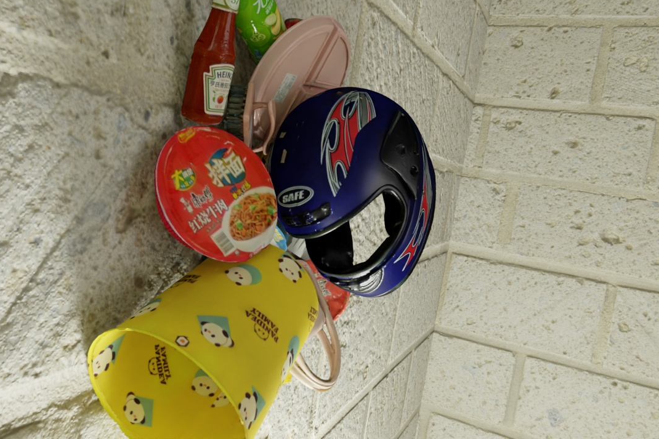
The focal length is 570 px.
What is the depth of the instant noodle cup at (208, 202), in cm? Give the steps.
Edges: (215, 128), (216, 260)
True size ≈ 18.0 cm
Size in the image = √((216 − 215)² + (260 − 128)²) = 132 px
Distance = focal length × true size / size in the image = 570 × 18.0 / 132 = 77.7 cm
